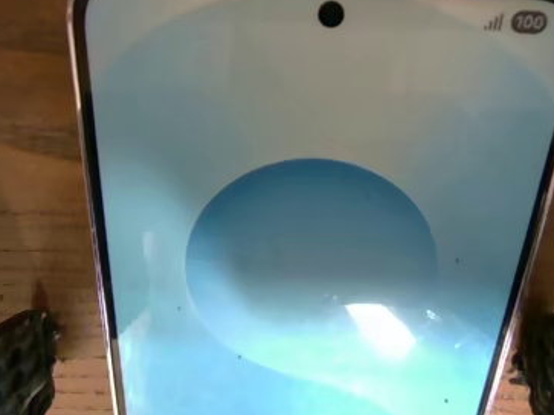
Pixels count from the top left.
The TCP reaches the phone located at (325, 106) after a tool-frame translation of 0.006 m right, 0.049 m up and 0.003 m back.
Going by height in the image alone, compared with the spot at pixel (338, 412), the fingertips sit higher.
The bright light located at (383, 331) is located 0.021 m from the end effector's fingertips.
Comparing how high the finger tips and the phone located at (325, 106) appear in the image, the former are lower.
